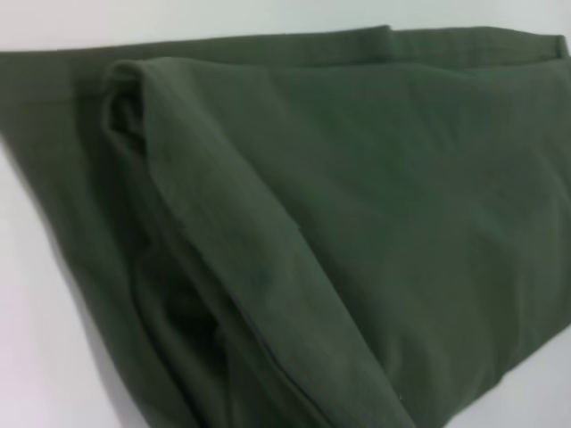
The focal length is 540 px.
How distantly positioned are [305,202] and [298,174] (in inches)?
0.61

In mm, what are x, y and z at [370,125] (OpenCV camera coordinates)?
(53, -54, 319)

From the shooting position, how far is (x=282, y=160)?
264mm

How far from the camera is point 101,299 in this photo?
0.197 metres

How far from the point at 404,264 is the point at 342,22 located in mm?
150

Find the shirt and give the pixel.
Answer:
(357,205)

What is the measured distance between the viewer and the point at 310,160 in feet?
0.910

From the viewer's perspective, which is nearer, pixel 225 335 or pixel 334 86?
pixel 225 335

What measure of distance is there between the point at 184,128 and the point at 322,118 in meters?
0.107

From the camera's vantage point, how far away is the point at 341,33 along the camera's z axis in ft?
1.061

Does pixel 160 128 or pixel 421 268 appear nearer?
pixel 160 128

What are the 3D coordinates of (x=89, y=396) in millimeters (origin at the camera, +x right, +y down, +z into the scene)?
(-65, 62, 189)

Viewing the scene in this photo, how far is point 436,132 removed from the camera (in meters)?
0.360

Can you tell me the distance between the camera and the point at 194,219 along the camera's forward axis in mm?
206

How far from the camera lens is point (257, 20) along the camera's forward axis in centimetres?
28.4

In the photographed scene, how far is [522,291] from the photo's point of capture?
370 millimetres

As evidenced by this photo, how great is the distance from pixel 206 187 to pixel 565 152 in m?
0.387
